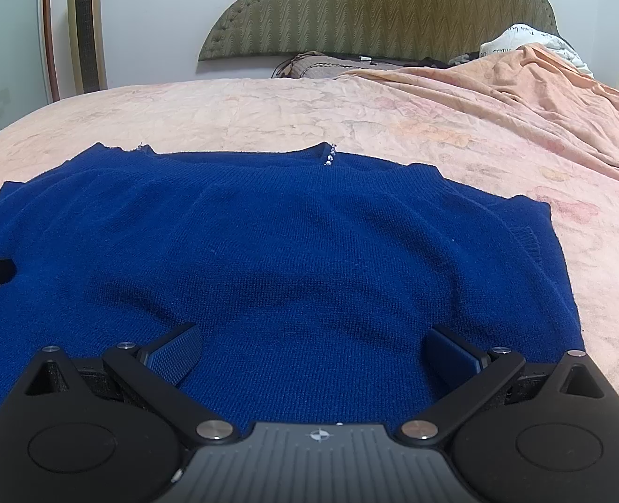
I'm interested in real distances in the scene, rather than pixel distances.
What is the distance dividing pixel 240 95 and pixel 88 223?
0.40 meters

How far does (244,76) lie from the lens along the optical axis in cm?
132.4

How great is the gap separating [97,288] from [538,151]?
45.4cm

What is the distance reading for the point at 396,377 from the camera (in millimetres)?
126

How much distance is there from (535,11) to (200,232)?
6.605 ft

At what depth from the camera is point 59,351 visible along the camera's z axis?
0.08m

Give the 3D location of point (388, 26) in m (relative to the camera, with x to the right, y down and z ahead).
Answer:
(0.333, -0.960, 1.244)

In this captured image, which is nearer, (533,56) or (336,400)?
(336,400)

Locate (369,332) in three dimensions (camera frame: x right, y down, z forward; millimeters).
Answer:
(25, 33, 139)

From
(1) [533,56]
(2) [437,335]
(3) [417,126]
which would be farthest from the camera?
(1) [533,56]

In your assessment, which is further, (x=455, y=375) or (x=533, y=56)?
(x=533, y=56)

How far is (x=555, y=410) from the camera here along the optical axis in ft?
0.18

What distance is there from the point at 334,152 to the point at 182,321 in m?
0.21

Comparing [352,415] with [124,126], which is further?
[124,126]

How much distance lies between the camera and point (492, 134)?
1.272 feet

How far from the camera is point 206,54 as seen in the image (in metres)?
1.22

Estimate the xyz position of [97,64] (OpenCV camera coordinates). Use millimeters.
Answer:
(-791, -686, 979)

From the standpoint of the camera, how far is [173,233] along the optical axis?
0.566ft

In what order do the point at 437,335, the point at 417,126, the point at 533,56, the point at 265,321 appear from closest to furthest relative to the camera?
the point at 437,335 < the point at 265,321 < the point at 417,126 < the point at 533,56

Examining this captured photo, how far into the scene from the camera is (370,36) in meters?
1.27

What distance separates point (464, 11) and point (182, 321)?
1.73 metres

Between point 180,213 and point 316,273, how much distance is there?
3.55 inches

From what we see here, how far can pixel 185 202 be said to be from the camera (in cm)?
20.0
